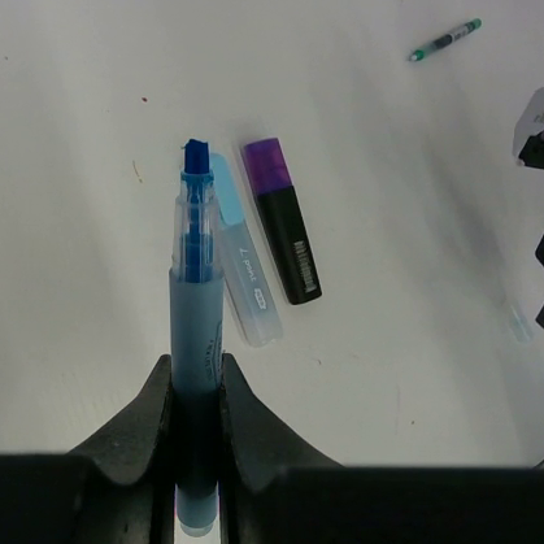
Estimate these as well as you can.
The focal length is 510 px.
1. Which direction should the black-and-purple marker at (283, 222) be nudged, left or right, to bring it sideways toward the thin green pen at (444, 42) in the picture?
right
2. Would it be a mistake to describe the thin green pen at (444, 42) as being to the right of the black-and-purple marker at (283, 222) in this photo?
no
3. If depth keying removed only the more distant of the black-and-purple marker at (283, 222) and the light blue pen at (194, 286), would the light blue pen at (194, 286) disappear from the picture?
no
